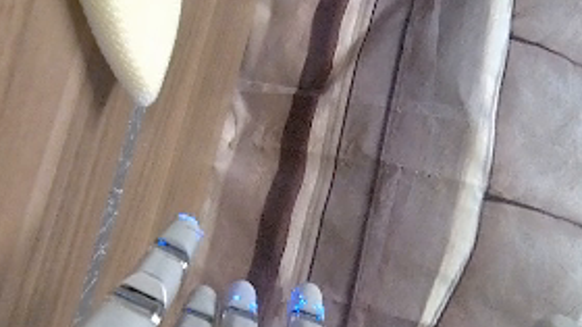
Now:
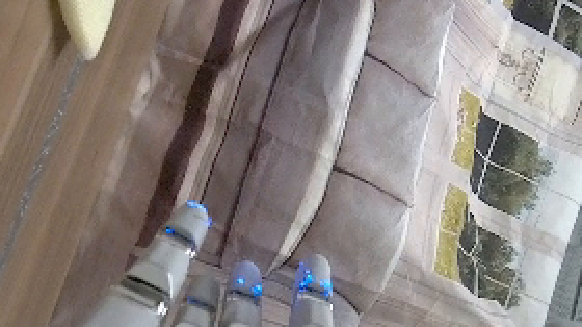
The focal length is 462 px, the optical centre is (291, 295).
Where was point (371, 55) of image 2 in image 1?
[518, 37]
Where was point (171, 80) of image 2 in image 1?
[260, 119]
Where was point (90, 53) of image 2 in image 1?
[147, 96]
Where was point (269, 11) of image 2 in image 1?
[372, 11]
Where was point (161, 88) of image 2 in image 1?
[249, 131]
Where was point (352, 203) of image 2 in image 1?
[517, 240]
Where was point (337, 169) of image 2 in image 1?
[491, 198]
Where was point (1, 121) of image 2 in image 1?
[4, 236]
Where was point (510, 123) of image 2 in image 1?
out of view
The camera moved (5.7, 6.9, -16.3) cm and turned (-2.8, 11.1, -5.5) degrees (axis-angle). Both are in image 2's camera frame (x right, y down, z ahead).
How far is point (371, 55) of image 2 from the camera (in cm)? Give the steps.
Match in image 1: (518, 37)
Lens distortion: small, but non-square pixels can throw off triangulation
Depth by eye: about 73.5 cm
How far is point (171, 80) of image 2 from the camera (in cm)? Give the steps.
Match in image 1: (260, 119)
Lens distortion: small, but non-square pixels can throw off triangulation
Depth by eye: about 70.1 cm
